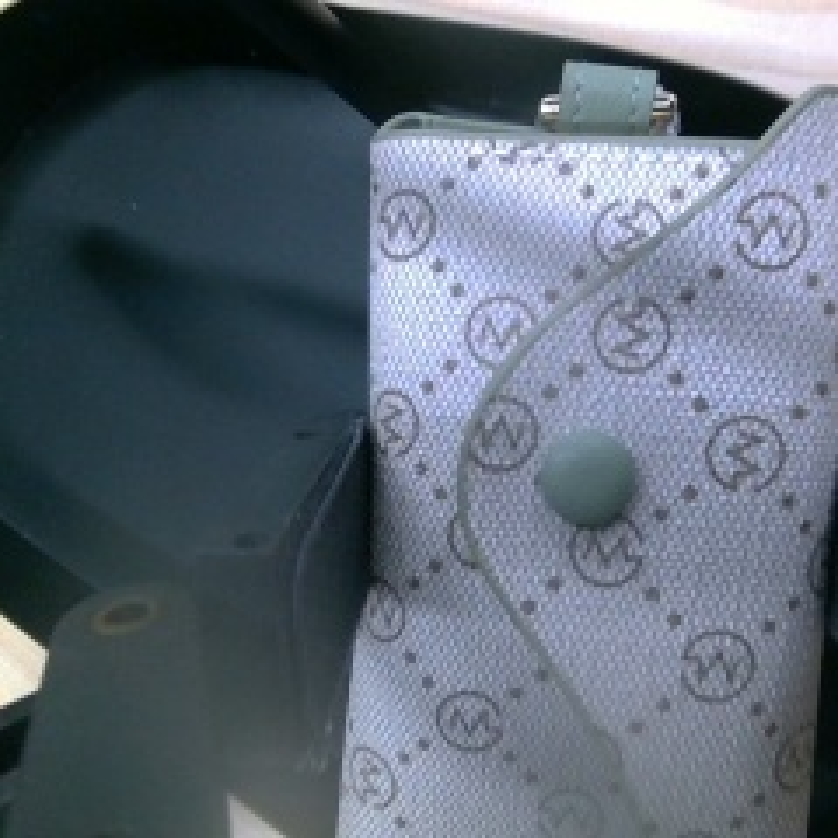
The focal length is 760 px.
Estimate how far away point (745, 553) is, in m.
0.076
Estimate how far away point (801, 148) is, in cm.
7.0
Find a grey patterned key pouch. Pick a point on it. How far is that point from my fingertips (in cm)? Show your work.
Where the fingertips would meet: at (575, 462), depth: about 11.2 cm
Grey patterned key pouch: at (616, 487), depth: about 7.4 cm
Forward = object depth - fingertip depth = 7.4 - 11.2 = -3.8 cm
Right of the fingertips: about 0.1 cm
Down from the fingertips: about 0.0 cm
Distance = sqrt(forward^2 + right^2 + down^2) = sqrt((-3.8)^2 + 0.1^2 + 0.0^2) = 3.8 cm
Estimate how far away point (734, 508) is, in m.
0.075
